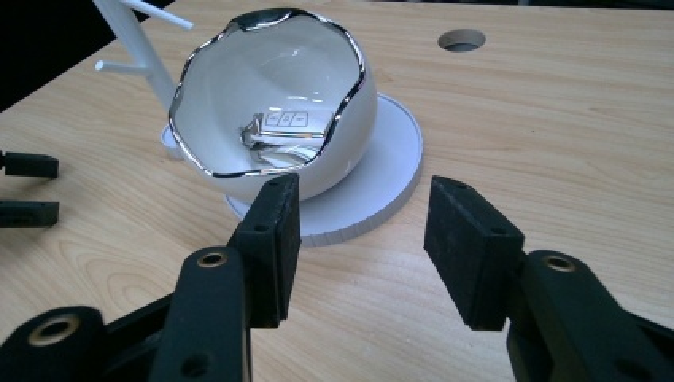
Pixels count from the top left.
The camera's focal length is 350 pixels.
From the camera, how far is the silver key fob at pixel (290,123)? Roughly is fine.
27 cm

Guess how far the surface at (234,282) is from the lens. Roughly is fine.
6 cm

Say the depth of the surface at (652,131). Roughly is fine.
25 cm

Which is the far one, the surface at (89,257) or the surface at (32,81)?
The surface at (32,81)

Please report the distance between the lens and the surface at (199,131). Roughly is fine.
24 cm

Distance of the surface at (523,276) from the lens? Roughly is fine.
7 cm

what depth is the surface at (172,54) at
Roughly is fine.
49 cm

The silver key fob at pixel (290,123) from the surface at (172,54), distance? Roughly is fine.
33 cm

